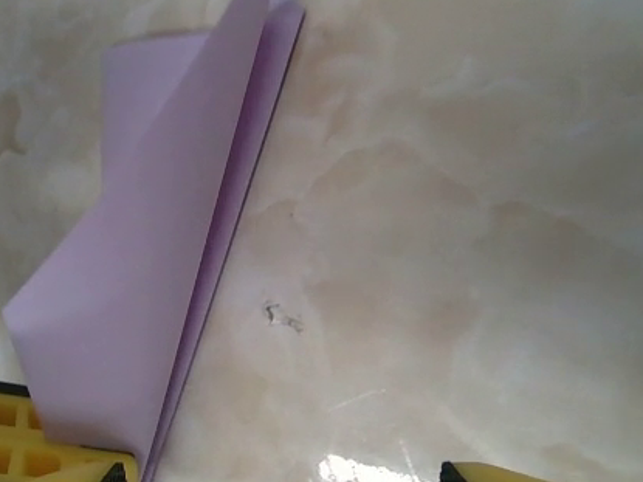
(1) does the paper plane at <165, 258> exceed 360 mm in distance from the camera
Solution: no
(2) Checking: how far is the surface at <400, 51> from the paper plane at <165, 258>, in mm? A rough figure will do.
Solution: around 75 mm
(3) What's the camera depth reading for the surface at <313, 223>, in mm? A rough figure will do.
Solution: around 156 mm
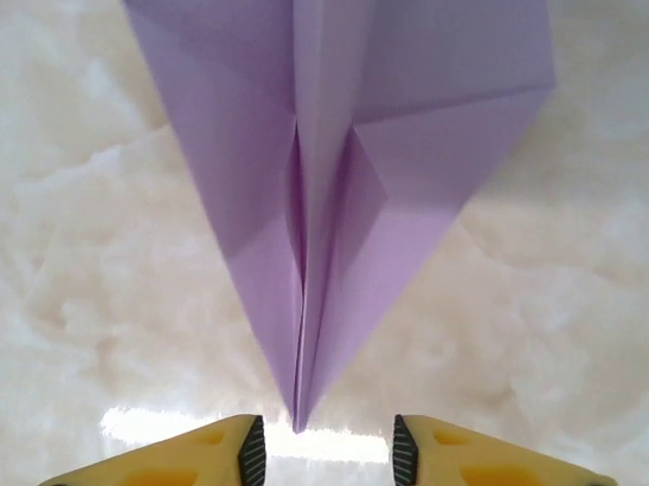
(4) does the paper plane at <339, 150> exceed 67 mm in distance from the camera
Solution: yes
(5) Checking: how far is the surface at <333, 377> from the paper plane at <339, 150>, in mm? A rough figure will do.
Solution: around 76 mm
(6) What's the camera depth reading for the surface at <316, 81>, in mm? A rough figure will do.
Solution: around 119 mm
